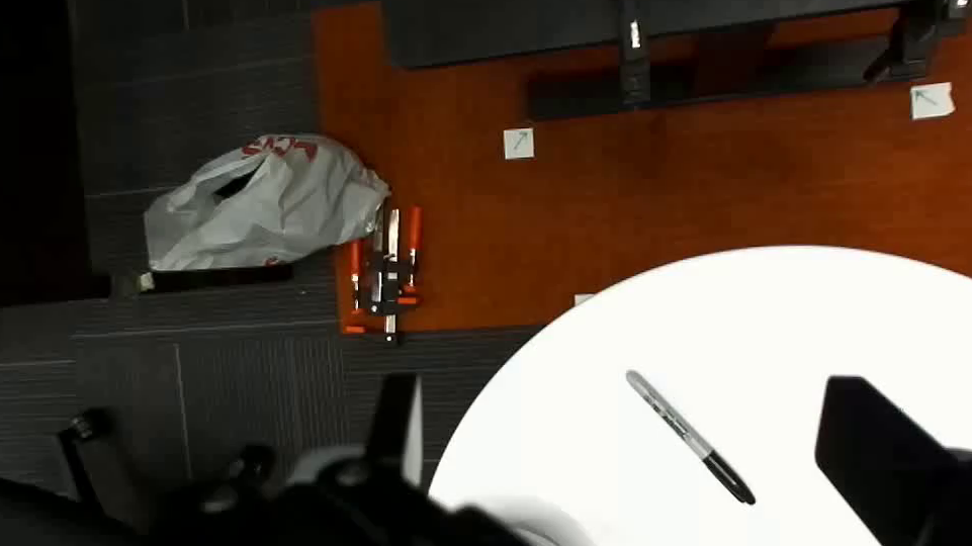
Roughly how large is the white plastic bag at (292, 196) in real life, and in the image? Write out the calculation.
True span ≈ 44.8 cm
Endpoints: (145, 217), (386, 184)
Span in pixels = √((386 - 145)² + (217 - 184)²) = 243 px
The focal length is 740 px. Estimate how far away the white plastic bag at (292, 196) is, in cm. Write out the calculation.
Distance from the camera = focal length · true span / span in pixels = 740 · 44.8 / 243 = 136.4 cm
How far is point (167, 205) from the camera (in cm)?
134.8
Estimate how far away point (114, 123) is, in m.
1.51
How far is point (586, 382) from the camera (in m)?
0.59
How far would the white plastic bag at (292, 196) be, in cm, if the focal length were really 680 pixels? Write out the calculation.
Distance from the camera = focal length · true span / span in pixels = 680 · 44.8 / 243 = 125.4 cm
